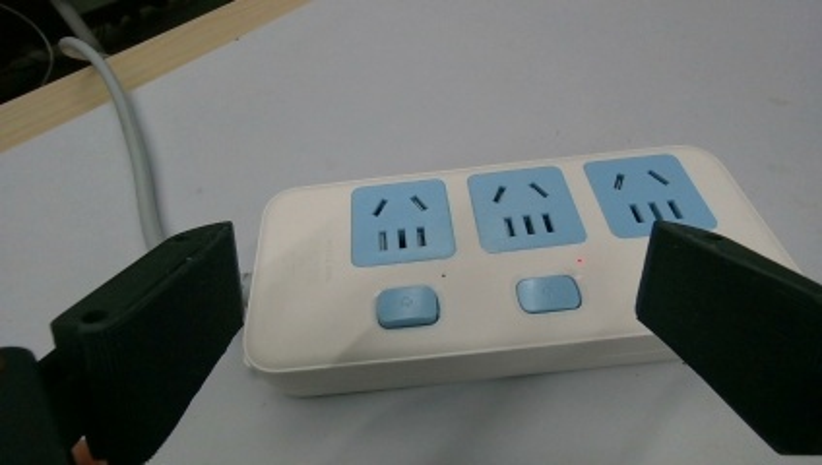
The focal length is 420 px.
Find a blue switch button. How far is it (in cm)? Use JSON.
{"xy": [549, 293], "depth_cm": 12.5}
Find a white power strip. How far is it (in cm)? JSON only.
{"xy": [446, 276], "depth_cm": 13.2}
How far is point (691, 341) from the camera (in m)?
0.08
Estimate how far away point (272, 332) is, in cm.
12.6
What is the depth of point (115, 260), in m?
0.18
